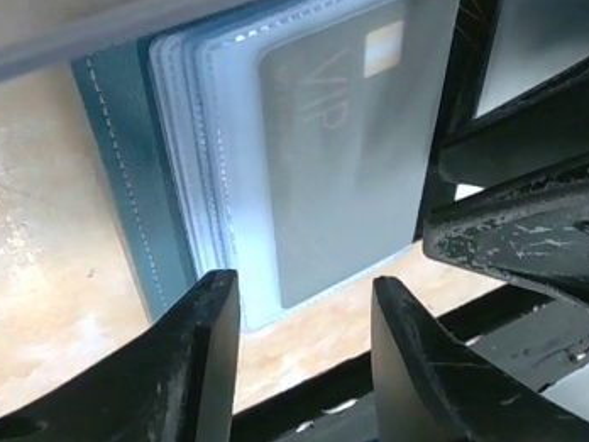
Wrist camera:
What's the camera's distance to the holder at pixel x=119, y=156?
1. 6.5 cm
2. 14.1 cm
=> 2. 14.1 cm
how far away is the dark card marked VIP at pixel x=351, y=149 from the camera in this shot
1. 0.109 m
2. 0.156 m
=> 2. 0.156 m
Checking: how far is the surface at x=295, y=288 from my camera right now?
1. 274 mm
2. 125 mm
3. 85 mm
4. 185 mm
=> 4. 185 mm
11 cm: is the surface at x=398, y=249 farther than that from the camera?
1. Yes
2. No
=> 1. Yes
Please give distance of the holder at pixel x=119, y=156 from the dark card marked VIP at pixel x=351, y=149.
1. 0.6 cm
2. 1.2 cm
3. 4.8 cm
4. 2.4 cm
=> 3. 4.8 cm
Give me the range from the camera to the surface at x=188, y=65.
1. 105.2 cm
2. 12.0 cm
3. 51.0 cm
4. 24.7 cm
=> 2. 12.0 cm
